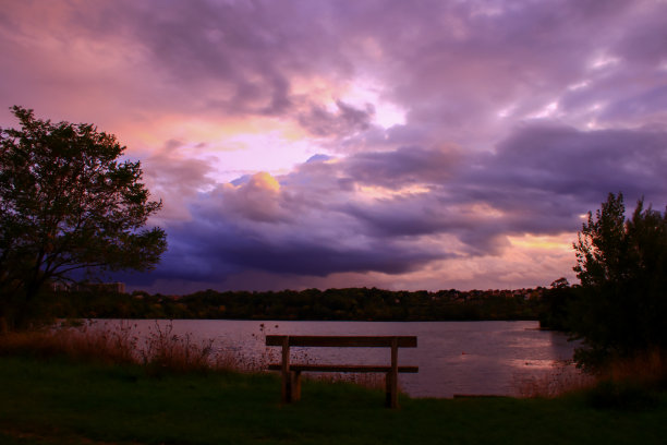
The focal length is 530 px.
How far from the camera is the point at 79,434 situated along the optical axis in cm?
686

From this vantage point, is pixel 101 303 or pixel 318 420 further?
pixel 101 303

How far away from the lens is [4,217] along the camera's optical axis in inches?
814

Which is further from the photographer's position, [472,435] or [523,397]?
[523,397]

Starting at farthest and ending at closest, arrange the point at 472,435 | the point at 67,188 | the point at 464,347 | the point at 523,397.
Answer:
the point at 464,347
the point at 67,188
the point at 523,397
the point at 472,435

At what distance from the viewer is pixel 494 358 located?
56.6 m

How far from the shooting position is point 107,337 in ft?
50.6

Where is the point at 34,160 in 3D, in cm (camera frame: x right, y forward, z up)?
(-1237, 2195, 255)

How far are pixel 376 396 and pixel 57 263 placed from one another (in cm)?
1723

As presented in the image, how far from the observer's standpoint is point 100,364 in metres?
13.8

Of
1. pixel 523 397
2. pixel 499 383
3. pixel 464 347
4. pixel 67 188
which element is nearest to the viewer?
pixel 523 397

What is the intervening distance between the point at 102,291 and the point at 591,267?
20.0 m

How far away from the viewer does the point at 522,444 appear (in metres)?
6.88

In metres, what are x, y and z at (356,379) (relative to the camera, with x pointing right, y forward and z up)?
(0.65, 14.66, -4.32)

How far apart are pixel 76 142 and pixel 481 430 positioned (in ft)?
67.0

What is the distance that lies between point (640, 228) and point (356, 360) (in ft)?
72.5

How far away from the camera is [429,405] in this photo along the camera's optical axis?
9625 millimetres

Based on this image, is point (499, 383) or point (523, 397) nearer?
point (523, 397)

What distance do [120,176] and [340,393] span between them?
1584cm

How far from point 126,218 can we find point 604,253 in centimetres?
1893

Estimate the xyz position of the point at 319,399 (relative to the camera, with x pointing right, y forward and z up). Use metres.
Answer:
(-0.26, 10.06, -3.36)

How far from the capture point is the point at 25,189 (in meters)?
21.1

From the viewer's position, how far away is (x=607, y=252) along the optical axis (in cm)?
1867
